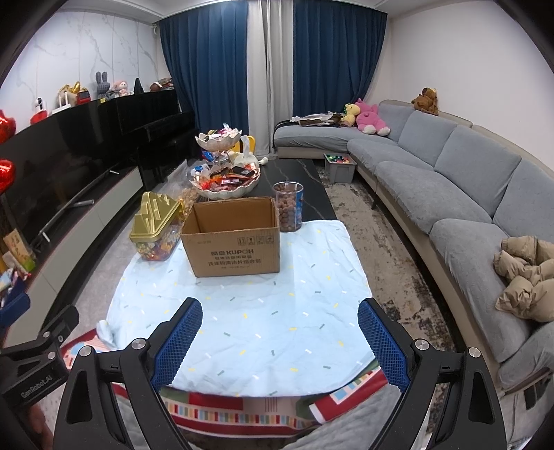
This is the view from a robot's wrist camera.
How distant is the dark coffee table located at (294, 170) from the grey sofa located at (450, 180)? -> 117.5 centimetres
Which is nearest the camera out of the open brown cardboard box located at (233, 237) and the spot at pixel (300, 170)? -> the open brown cardboard box located at (233, 237)
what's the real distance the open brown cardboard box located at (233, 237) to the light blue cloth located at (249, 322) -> 19.3 centimetres
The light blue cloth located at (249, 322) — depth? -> 44.9 centimetres
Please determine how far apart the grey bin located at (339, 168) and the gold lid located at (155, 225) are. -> 167.6 centimetres
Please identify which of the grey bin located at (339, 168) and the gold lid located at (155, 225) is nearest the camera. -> the gold lid
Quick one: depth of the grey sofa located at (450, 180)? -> 116.3 centimetres
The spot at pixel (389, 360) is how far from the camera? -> 7.4 centimetres
